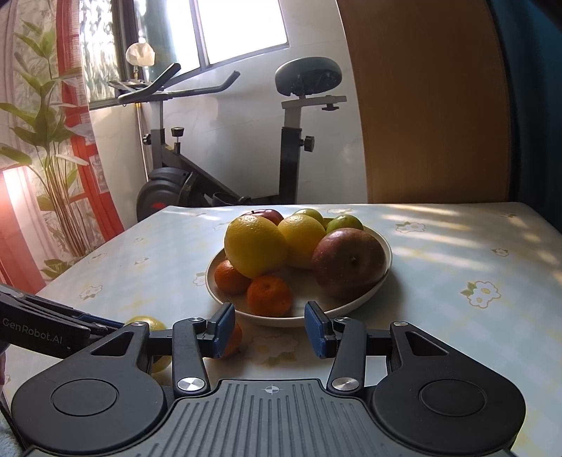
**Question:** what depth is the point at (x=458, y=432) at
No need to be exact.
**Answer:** 3 cm

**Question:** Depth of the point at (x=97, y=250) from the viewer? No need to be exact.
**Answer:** 50 cm

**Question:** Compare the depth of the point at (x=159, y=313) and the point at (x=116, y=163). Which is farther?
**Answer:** the point at (x=116, y=163)

